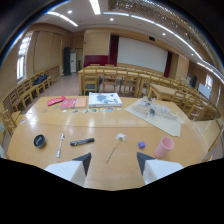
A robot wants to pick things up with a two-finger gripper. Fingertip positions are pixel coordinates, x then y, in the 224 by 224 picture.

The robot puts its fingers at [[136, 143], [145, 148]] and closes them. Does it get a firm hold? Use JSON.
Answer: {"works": true}

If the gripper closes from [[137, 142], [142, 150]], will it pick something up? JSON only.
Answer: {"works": true}

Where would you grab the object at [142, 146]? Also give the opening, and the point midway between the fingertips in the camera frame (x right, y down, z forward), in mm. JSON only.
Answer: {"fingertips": [[136, 143], [145, 148]], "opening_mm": 60, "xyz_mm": [159, 183, 435]}

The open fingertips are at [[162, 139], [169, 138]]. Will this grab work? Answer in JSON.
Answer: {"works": false, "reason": "slips"}

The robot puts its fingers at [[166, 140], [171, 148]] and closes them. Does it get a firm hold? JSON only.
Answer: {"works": false, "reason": "finger_hits_object"}

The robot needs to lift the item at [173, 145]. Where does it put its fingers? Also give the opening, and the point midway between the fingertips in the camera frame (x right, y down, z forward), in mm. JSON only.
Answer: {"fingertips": [[159, 140], [170, 151]], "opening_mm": 90, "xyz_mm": [274, 172, 364]}

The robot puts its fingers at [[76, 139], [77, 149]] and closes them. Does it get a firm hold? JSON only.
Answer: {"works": true}

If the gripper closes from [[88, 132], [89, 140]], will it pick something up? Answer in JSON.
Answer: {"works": false, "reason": "finger_hits_object"}

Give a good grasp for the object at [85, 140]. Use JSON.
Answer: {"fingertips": [[83, 138], [86, 146]]}

